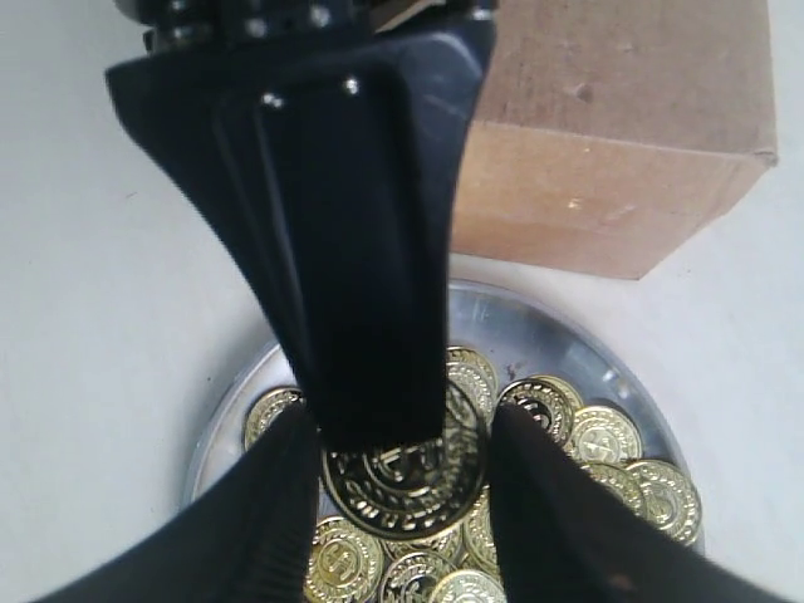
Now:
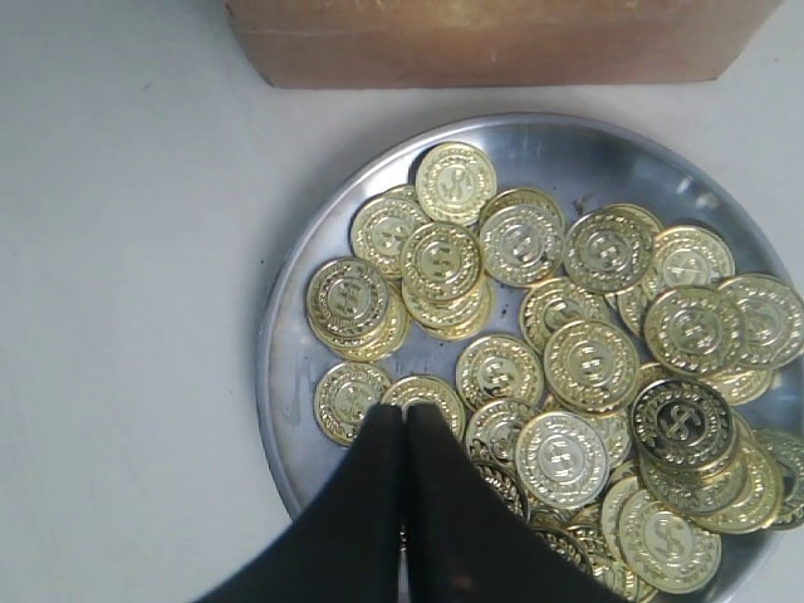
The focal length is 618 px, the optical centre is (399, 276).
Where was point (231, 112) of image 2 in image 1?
[208, 233]
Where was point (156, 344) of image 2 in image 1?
[85, 448]
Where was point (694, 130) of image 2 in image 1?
[616, 319]
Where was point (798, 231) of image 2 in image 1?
[697, 425]
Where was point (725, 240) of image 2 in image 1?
[635, 424]
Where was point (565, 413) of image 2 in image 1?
[478, 573]
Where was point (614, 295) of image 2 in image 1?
hidden
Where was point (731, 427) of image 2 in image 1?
out of view
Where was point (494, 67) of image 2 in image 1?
[452, 238]
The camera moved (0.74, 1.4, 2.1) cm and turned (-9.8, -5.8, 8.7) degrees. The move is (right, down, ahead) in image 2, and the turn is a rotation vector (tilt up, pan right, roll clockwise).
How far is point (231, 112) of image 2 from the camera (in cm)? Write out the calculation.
Match in image 1: (208, 233)
Lens distortion: small
With the camera's turn undone = (208, 233) rotated by (9.8, 5.8, -8.7) degrees = (259, 152)
Parallax in y = 152 - 112 = 40 px
Pixels from centre = 152 - 276 = -124 px
Depth = (focal length * move down - pixels from centre * move ahead) / parallax = (618 * 1.4 - (-124) * 2.1) / 40 = (865.2 - (-260.4)) / 40 = 1125.6 / 40 = 28.1 cm
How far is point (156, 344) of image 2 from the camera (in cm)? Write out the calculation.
Match in image 1: (85, 448)
Lens distortion: small
With the camera's turn undone = (85, 448) rotated by (9.8, 5.8, -8.7) degrees = (189, 371)
Parallax in x = 189 - 156 = 33 px
Pixels from centre = 189 - 399 = -210 px
Depth = (focal length * move right - pixels from centre * move ahead) / parallax = (618 * 0.74 - (-210) * 2.1) / 33 = (457.32 - (-441)) / 33 = 898.32 / 33 = 27.2 cm
